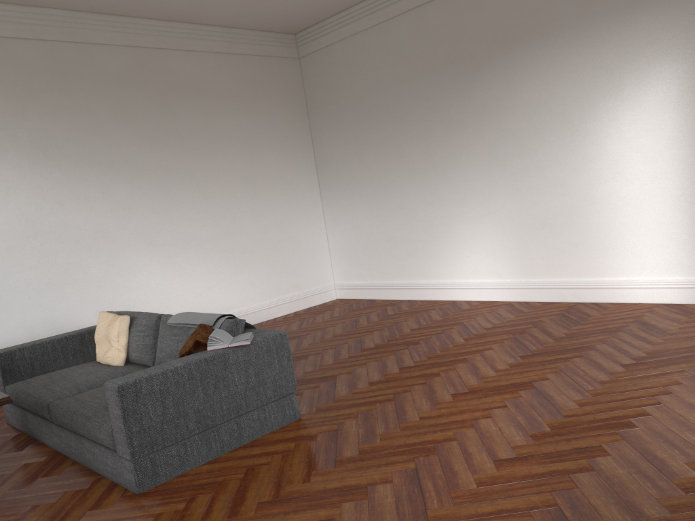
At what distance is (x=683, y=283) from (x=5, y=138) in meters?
6.91

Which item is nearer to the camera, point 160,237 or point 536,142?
point 536,142

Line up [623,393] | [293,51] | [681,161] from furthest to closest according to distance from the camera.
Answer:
[293,51] > [681,161] > [623,393]

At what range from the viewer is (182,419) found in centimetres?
363

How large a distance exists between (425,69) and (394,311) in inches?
119

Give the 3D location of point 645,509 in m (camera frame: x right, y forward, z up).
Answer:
(1.25, 2.53, -0.99)

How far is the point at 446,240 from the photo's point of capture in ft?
25.2

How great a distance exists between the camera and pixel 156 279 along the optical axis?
730 cm

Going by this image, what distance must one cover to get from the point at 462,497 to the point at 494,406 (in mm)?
1180

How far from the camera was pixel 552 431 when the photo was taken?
342 centimetres

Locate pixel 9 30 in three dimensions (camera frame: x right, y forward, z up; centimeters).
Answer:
(-349, 621, 251)

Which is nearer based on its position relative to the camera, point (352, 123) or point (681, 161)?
point (681, 161)

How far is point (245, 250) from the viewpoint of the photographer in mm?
8197

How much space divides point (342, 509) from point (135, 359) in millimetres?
2830

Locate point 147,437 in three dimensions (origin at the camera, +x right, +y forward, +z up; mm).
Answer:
(-1155, 3477, -950)

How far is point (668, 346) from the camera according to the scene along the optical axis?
4.61m

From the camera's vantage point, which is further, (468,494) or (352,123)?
(352,123)

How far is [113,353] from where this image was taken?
5.13 metres

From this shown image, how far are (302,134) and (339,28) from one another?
158 centimetres

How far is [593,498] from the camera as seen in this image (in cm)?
267

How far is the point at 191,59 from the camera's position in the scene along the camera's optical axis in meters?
7.69

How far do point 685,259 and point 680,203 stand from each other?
21.0 inches

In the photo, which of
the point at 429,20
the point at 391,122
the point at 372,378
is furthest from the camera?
the point at 391,122
